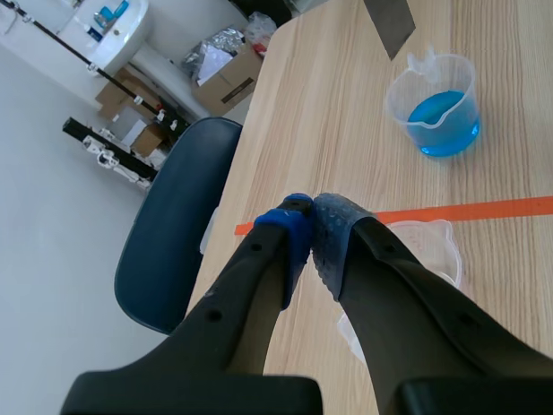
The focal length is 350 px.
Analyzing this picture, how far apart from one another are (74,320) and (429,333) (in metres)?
1.395

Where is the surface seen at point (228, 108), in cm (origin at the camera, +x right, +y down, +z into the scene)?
(-31.9, -65.9, 234.8)

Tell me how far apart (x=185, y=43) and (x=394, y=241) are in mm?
2617

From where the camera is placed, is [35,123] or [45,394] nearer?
[45,394]

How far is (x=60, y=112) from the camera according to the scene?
204.7cm

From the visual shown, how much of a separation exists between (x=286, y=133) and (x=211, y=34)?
81.53 inches

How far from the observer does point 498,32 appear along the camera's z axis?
0.462 meters

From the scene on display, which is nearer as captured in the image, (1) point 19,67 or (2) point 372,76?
(2) point 372,76

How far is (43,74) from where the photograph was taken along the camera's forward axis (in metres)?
2.236

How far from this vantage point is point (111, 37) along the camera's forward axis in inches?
85.36

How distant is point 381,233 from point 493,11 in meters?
0.546

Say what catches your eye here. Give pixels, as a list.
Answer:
- beaker (437, 104)

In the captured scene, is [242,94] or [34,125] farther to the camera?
[242,94]

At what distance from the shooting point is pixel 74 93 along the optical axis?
93.44 inches

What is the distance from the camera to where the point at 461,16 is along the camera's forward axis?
51.4cm

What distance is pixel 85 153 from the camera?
1906 mm

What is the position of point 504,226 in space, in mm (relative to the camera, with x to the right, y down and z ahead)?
(228, 19, 348)

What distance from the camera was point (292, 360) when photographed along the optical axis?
421 millimetres
